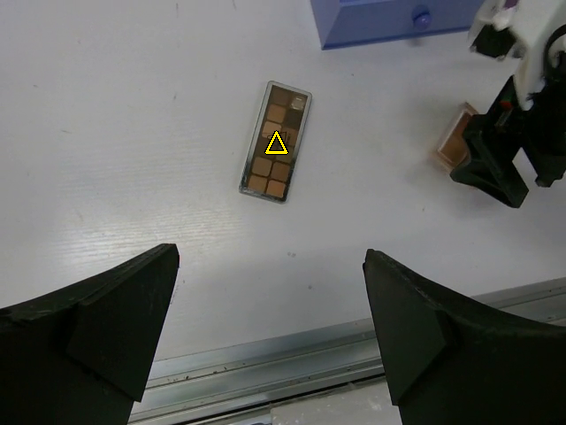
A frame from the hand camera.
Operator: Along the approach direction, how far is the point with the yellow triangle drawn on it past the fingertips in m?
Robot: 0.222 meters
